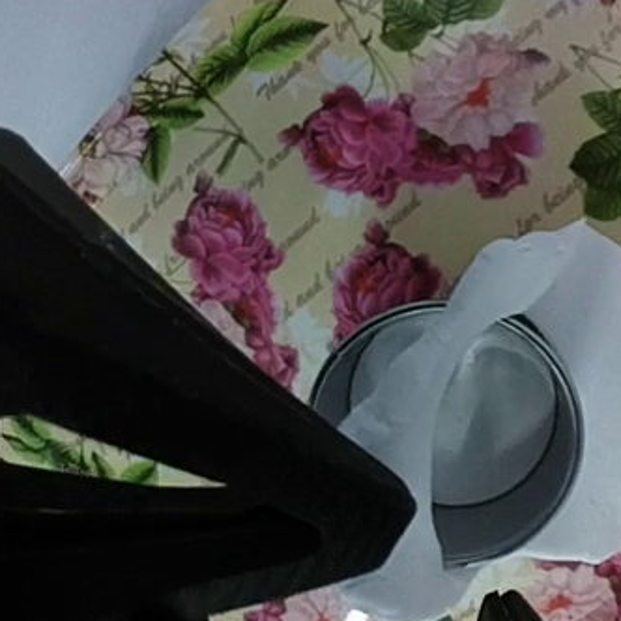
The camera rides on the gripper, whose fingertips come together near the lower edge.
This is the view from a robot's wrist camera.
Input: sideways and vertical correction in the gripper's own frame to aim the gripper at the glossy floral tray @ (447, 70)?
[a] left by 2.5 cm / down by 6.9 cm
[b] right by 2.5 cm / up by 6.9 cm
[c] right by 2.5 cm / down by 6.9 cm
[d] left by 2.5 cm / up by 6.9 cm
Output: [b]
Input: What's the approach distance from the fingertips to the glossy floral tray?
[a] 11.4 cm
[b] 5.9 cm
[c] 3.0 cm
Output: [a]
